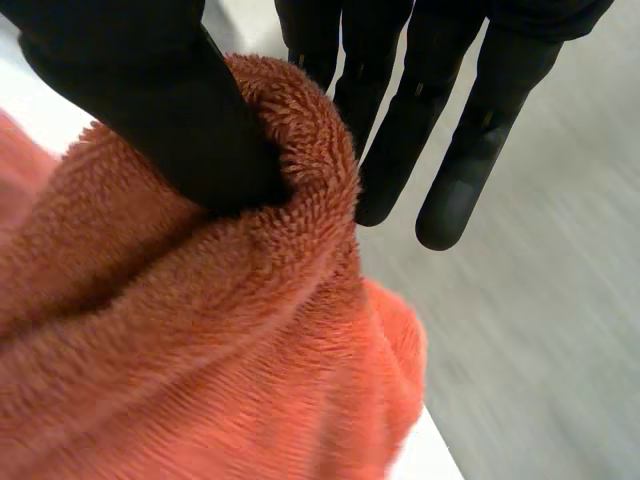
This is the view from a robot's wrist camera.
Say the depth of pixel column 462, row 419. Give it in millimetres. No need to be exact. Spell it out.
Answer: five hundred eighty-three millimetres
Say the depth of pixel column 563, row 226. Give it in millimetres. No need to be exact. Spell it out.
Answer: five hundred sixty-six millimetres
Say the depth of pixel column 512, row 218. Give it in millimetres. No need to be exact. Spell it out.
Answer: six hundred four millimetres
